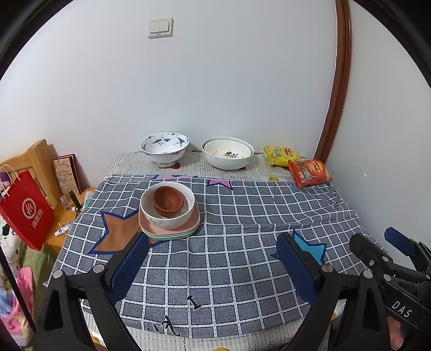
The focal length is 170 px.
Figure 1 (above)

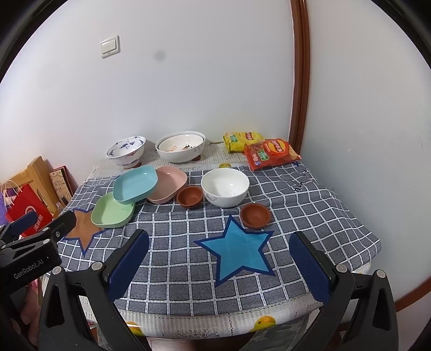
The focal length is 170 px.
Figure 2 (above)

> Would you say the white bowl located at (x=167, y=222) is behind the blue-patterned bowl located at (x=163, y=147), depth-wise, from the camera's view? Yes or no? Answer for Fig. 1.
No.
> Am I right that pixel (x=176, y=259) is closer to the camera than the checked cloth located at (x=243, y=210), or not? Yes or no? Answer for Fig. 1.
Yes.
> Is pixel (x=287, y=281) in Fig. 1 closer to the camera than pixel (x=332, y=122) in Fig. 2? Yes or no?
Yes.
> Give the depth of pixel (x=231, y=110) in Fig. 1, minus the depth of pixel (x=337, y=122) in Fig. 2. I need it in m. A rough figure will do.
0.14 meters.
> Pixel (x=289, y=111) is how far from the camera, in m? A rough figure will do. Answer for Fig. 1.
0.64 meters.
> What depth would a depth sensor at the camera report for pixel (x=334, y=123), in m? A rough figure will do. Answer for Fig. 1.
0.62 meters.
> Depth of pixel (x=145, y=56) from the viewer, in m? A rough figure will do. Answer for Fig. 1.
0.44 meters.
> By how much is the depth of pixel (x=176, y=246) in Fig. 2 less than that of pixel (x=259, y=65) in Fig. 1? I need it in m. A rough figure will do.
0.16 meters.
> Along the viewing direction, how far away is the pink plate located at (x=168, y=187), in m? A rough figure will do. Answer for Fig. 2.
0.50 meters.
